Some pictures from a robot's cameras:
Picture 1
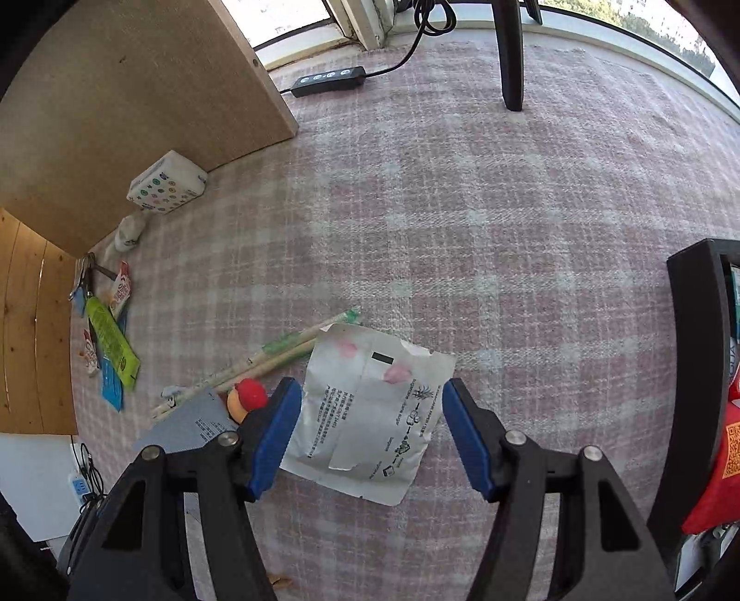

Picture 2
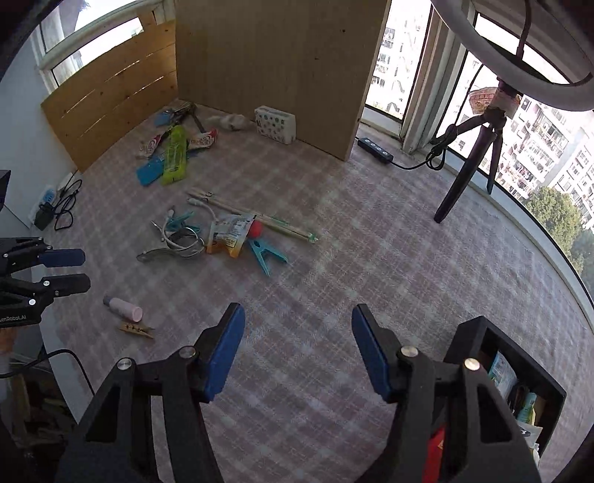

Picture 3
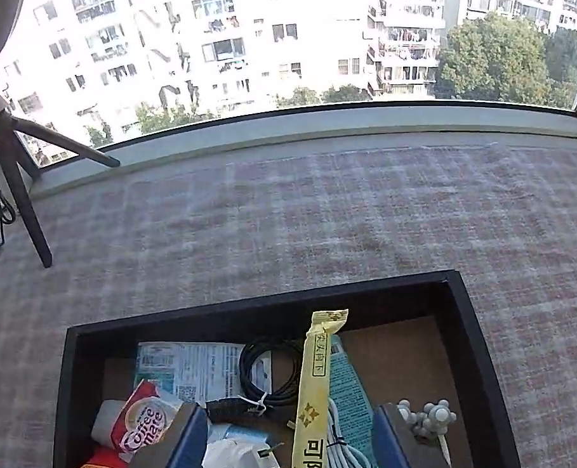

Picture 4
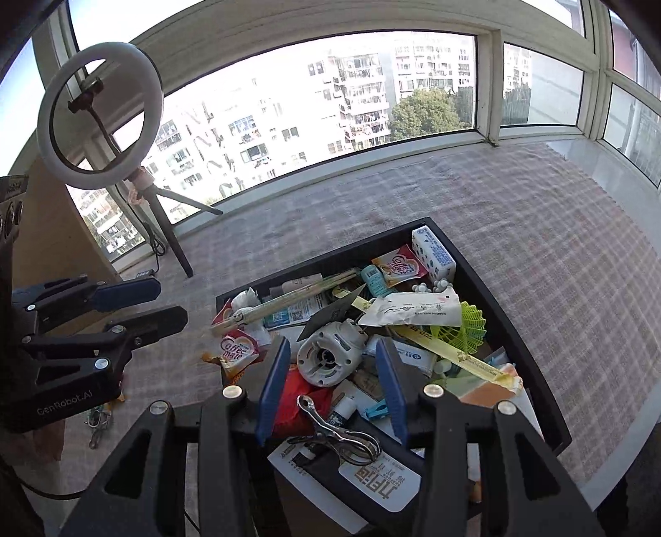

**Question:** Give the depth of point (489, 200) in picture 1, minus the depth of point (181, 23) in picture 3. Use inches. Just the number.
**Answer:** -9.6

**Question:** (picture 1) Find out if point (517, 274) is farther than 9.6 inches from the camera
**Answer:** Nope

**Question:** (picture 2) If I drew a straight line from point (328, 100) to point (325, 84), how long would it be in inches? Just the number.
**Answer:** 1.0

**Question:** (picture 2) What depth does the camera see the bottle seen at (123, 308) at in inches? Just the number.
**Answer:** 8.5

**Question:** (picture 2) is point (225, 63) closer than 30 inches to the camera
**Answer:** Yep

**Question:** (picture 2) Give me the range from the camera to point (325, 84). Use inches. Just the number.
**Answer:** 10.6

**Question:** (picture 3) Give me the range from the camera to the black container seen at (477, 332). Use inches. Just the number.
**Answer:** 9.7

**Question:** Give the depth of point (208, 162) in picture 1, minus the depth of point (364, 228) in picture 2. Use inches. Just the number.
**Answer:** -3.1

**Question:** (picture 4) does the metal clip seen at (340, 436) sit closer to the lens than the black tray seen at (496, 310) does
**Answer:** Yep

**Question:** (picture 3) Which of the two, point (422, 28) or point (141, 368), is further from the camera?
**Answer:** point (422, 28)

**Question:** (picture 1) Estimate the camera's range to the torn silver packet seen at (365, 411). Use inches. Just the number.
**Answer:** 4.9

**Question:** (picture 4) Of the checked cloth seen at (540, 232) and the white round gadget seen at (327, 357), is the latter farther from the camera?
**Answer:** Nope

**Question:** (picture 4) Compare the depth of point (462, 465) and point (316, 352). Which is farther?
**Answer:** point (316, 352)

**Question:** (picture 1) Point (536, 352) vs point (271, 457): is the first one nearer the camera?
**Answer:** Nope

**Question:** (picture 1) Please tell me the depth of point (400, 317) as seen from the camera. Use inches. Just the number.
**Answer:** 6.0

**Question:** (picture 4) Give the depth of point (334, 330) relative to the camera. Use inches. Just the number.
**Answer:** 9.1

